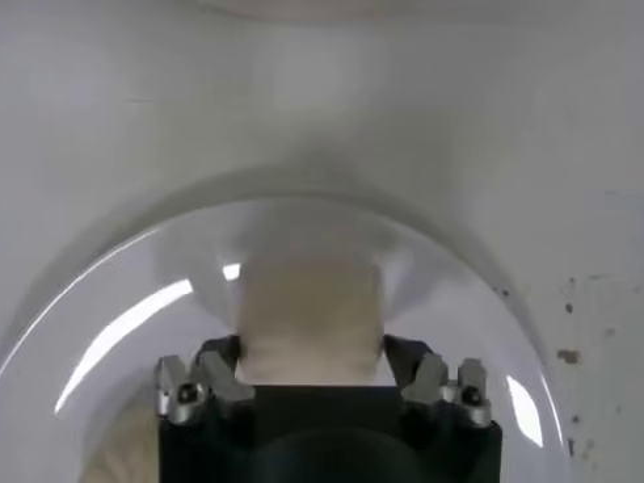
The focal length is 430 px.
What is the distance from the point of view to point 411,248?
0.24 meters

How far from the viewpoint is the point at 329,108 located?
251 millimetres

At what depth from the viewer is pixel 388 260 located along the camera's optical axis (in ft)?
0.78

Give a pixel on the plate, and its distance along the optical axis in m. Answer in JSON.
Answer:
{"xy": [105, 328], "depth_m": 0.212}

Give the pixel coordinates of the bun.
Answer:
(307,314)

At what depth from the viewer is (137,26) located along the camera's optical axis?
234mm

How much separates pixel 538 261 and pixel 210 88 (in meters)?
0.22

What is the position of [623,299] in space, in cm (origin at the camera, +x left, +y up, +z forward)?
(-18.8, -3.7, 27.9)

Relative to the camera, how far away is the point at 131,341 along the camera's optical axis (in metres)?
0.22

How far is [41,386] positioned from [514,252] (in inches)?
10.76

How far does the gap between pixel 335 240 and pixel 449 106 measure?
0.367 feet

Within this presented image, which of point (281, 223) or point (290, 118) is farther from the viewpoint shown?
point (290, 118)

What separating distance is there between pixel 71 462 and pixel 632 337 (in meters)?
0.34

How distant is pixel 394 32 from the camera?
258 mm

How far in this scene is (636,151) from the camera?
0.28 m

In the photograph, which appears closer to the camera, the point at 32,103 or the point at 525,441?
the point at 32,103

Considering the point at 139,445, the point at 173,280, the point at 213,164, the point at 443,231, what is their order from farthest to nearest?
the point at 443,231, the point at 213,164, the point at 173,280, the point at 139,445

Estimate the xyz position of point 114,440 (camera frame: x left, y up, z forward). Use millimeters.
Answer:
(100, -95, 198)

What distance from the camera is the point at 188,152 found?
237 mm
